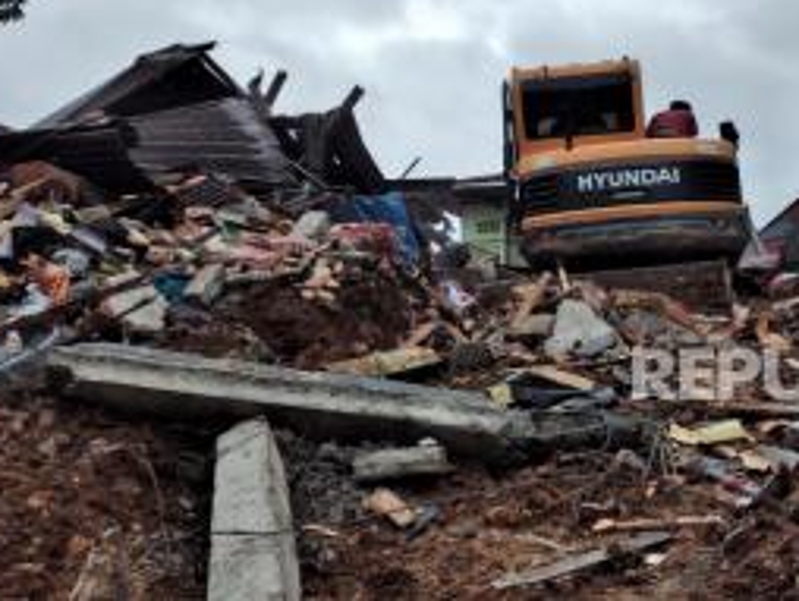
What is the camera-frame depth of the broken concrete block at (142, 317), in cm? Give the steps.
Edges: (122, 318), (165, 318)
Physical span parallel to the image plane ≈ 27.0 cm
Apparent span = 165 - 122 = 43 px
Focal length ≈ 1360 px
Depth = focal length × physical span / apparent span = 1360 × 27.0 / 43 = 854.0 cm
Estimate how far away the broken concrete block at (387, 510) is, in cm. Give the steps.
Edges: (368, 493), (416, 522)
Physical span parallel to the image plane ≈ 25.0 cm
Apparent span = √((416 - 368)² + (522 - 493)²) = 56 px
Depth = focal length × physical span / apparent span = 1360 × 25.0 / 56 = 607.1 cm
